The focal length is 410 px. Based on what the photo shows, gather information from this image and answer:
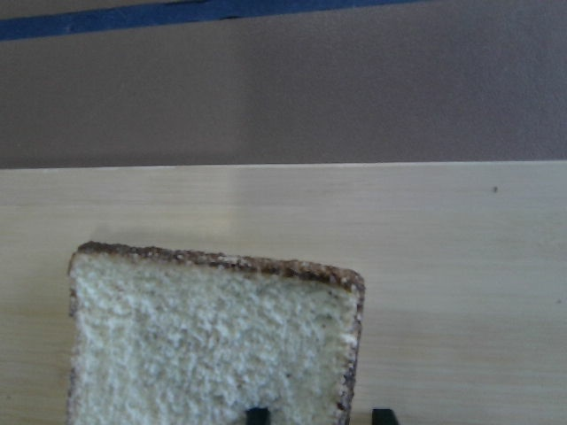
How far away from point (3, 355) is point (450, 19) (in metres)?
0.230

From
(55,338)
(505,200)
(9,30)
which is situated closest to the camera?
(505,200)

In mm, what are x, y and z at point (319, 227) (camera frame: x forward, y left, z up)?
(156, -13, -6)

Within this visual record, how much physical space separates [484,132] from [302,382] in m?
0.116

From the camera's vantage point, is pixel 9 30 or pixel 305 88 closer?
pixel 305 88

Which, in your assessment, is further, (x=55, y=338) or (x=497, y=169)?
(x=55, y=338)

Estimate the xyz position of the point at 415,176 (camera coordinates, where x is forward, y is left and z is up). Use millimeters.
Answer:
(152, -49, 13)

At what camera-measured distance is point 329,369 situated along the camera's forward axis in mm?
141

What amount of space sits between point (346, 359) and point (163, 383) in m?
0.067

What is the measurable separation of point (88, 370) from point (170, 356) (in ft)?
0.109

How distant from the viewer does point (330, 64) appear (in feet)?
0.554

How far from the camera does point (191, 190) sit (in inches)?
6.41

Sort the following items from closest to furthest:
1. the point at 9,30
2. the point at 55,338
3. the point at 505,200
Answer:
1. the point at 505,200
2. the point at 55,338
3. the point at 9,30

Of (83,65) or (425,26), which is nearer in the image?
(425,26)

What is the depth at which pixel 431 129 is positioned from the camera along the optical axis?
0.163 m

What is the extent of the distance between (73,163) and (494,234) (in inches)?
6.97

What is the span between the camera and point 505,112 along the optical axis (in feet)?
0.521

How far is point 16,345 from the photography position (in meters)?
0.172

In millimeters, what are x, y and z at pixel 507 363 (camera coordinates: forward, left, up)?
(145, -79, -54)

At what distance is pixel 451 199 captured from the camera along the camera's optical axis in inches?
5.90

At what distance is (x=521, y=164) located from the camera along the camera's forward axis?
0.486 ft

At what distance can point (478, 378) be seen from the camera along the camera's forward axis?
0.480 ft

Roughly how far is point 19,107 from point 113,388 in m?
0.134
